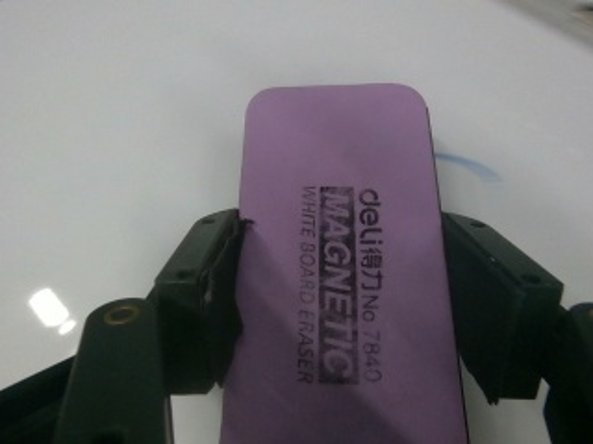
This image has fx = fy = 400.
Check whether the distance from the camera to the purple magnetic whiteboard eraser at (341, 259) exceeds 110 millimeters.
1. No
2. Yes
1
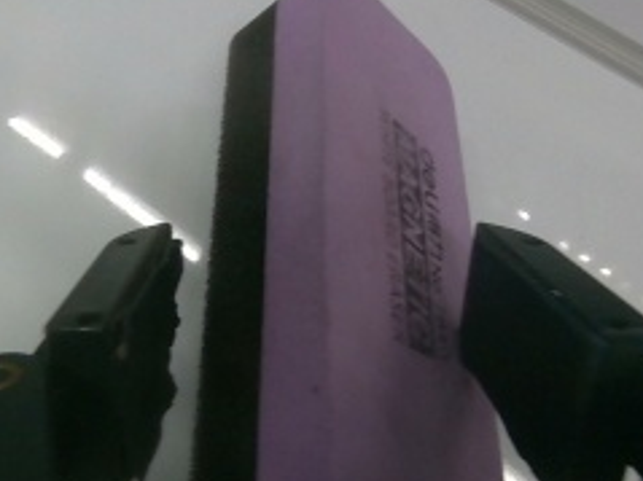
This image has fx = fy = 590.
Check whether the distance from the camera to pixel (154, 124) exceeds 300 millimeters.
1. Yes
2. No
2
